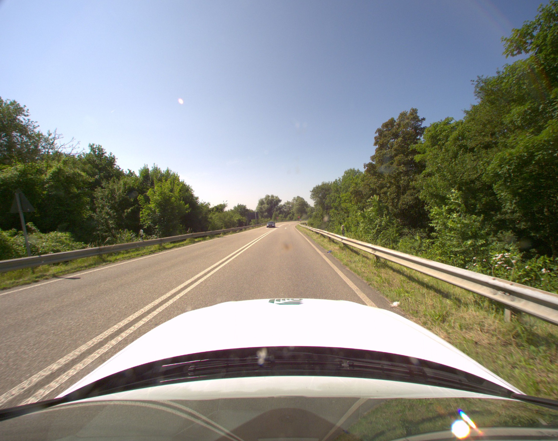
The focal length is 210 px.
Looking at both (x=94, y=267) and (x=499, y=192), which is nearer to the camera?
(x=94, y=267)

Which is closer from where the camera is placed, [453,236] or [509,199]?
[453,236]

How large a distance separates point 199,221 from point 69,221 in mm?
16977

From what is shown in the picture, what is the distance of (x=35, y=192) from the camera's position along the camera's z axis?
43.6 ft

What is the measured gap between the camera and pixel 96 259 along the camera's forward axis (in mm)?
8334

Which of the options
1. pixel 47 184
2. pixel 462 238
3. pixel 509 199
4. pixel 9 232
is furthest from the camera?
pixel 47 184

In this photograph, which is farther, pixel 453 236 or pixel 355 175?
pixel 355 175

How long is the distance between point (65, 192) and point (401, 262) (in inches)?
770

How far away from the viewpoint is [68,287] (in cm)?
517

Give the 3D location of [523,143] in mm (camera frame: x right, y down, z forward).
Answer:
(8119, -2537, 7039)

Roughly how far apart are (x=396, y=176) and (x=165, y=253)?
2102cm

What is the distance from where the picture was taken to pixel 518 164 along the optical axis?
26.3 ft

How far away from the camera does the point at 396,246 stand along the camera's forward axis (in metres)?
12.8

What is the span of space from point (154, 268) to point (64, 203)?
40.0ft

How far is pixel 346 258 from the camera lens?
747 cm

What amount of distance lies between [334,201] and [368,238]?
4894cm

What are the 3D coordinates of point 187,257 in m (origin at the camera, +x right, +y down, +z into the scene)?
(-4.13, 1.65, 9.06)

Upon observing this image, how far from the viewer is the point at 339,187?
55.8 meters

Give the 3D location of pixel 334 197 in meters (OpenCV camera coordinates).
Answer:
(15.02, -6.39, 60.89)

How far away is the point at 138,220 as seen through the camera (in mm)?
23044

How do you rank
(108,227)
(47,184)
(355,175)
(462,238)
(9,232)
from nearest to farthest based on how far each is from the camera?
(462,238), (9,232), (47,184), (108,227), (355,175)

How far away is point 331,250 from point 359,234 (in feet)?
29.7

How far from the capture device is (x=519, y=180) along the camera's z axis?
8.35 m
